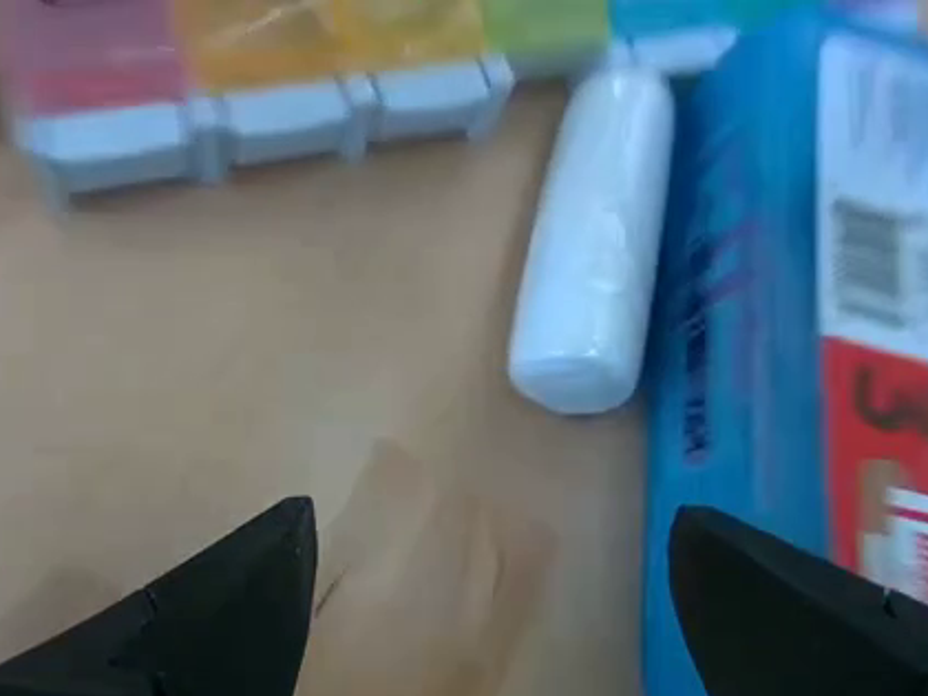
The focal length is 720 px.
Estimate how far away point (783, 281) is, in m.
0.13
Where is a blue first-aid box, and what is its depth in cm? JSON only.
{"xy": [847, 113], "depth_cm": 14.3}
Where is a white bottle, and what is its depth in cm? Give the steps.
Pixel: (591, 266)
Opposite edges: (534, 229), (656, 249)
Size in the image = sqrt((656 - 534)**2 + (249 - 229)**2) = 124 px
Real size ~ 2.6 cm
Distance = focal length * real size / size in the image = 720 * 2.6 / 124 = 15.1 cm
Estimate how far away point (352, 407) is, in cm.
14.6
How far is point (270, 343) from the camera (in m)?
0.15
